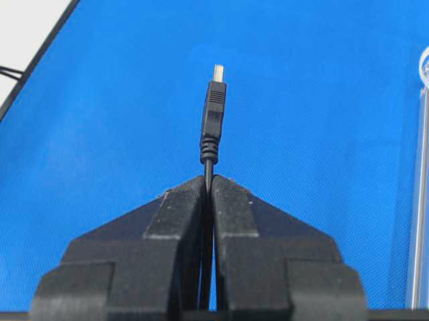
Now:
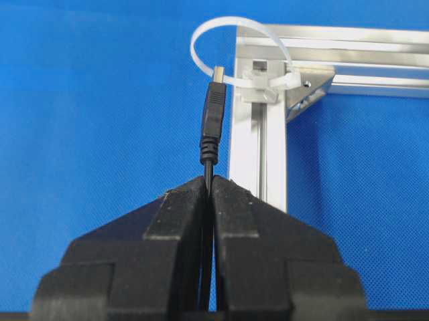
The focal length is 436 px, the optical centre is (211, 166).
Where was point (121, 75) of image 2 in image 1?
[317, 68]
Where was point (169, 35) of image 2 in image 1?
[363, 39]
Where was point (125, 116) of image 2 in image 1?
[320, 105]
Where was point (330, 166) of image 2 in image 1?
out of view
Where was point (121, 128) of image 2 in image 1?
[317, 114]
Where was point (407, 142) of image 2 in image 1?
out of view
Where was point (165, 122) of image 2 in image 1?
[358, 117]
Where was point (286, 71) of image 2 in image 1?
out of view
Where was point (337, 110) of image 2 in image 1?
out of view
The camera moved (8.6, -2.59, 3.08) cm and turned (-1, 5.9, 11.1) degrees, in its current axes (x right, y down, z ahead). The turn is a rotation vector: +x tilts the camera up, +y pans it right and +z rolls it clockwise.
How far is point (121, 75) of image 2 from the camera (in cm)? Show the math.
Same point in image 1: (317, 68)
Lens distortion: small
Without the rotation = (317, 68) rotated by (1, -5.9, -11.1) degrees = (250, 48)
Disparity in x = 250 − 121 = 129 px
Pixels from centre = 250 − 211 = 39 px
Depth = (focal length × move right − pixels from centre × move ahead) / disparity = (436 × 8.6 − 39 × 3.08) / 129 = (3749.6 − 120.12) / 129 = 3629.48 / 129 = 28.1 cm
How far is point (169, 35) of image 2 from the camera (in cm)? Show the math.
Same point in image 1: (363, 39)
Lens distortion: small
Without the rotation = (363, 39) rotated by (1, -5.9, -11.1) degrees = (288, 12)
Disparity in x = 288 − 169 = 119 px
Pixels from centre = 288 − 211 = 77 px
Depth = (focal length × move right − pixels from centre × move ahead) / disparity = (436 × 8.6 − 77 × 3.08) / 119 = (3749.6 − 237.16) / 119 = 3512.44 / 119 = 29.5 cm
